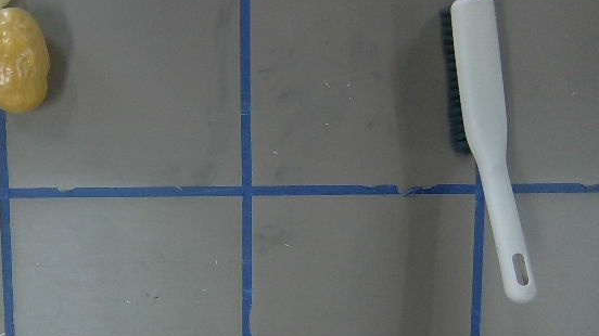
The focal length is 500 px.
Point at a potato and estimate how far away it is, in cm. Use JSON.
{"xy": [11, 56], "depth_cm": 44.8}
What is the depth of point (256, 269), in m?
0.517
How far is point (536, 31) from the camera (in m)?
0.498
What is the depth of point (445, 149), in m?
0.508
